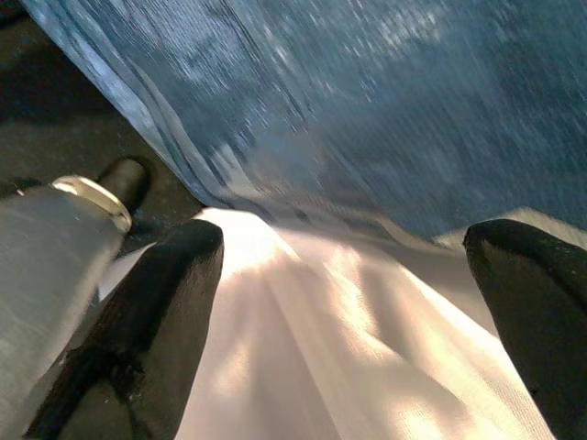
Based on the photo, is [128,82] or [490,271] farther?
[128,82]

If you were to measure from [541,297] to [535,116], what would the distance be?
0.159 feet

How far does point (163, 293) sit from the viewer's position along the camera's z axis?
6.5 cm

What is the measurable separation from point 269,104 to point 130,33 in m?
0.095

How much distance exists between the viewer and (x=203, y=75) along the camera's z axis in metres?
0.173

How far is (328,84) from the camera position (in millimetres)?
128

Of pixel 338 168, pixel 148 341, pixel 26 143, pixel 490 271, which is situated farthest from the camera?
pixel 26 143

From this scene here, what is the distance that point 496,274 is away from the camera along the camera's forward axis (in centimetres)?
8.9

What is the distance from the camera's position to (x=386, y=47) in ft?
0.347

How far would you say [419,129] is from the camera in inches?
4.63

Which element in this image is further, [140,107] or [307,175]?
[140,107]

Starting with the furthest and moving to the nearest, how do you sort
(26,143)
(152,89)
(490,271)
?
(26,143) → (152,89) → (490,271)

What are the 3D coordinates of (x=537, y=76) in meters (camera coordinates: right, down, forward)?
(0.057, -0.032, 0.086)

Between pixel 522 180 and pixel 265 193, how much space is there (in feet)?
0.518

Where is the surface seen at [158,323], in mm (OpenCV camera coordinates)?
(-22, 18, 61)

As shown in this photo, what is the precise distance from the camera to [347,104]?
0.422 ft

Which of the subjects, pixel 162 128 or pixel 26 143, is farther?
pixel 26 143

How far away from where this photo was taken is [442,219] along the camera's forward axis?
0.481 ft

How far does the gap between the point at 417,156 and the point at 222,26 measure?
0.088 m

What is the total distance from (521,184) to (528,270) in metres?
0.047

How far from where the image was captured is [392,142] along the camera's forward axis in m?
0.129

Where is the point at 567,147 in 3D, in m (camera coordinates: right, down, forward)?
(0.070, -0.017, 0.095)
